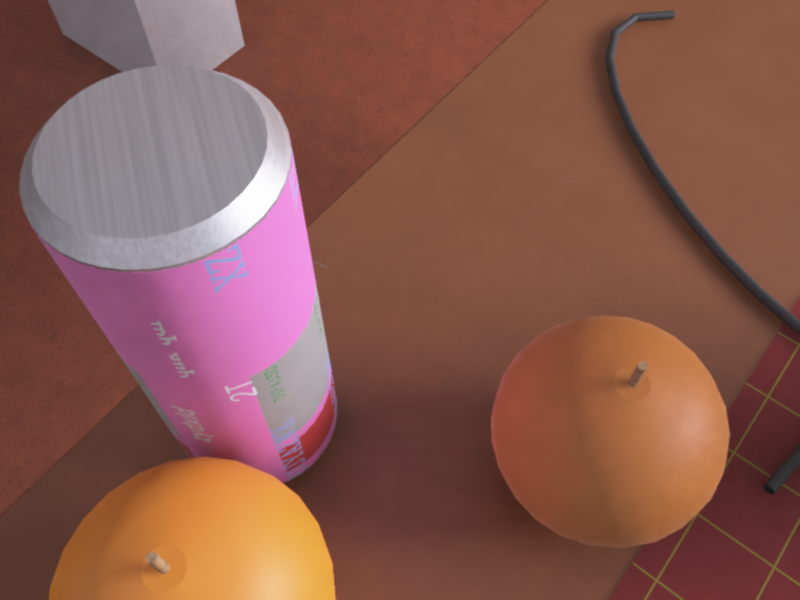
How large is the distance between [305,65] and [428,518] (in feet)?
5.224

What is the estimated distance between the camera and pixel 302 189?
4.973 ft

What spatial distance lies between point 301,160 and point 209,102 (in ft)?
4.701

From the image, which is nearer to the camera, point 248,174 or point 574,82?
point 248,174

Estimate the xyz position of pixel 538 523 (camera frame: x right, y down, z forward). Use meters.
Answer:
(0.044, 0.071, 0.242)

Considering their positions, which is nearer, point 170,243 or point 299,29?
point 170,243

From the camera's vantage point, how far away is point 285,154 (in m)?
0.151

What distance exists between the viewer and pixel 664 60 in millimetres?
355

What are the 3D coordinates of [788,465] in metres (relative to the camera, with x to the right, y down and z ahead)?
(0.126, 0.054, 0.248)

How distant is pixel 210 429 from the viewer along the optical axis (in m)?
0.201

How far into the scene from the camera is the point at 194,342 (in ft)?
0.529

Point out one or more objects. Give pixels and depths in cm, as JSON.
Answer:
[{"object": "can", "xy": [192, 257], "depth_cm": 13.8}]

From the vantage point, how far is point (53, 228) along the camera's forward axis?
5.49 inches

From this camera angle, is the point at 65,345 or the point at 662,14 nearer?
the point at 662,14

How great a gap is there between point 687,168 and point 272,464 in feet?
0.693

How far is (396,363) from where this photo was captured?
0.273 metres

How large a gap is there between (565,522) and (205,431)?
100 mm

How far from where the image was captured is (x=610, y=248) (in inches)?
11.76
